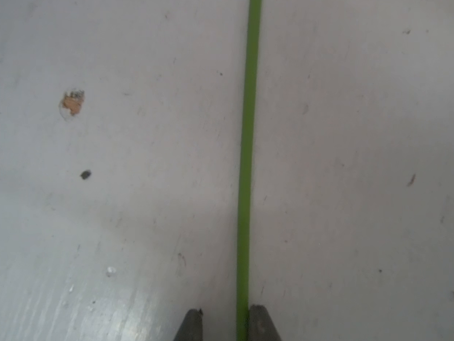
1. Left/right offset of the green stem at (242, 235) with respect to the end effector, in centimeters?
1.2 centimeters right.
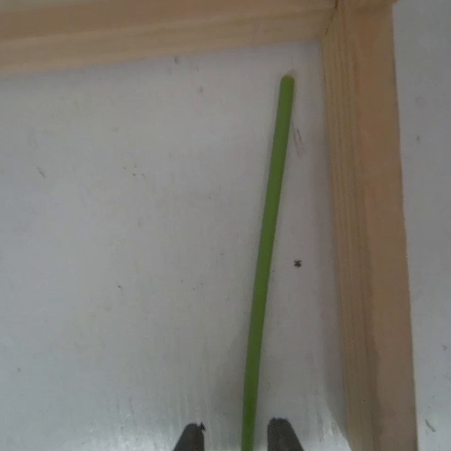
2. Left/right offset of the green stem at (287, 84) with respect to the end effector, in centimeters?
2.3 centimeters right.
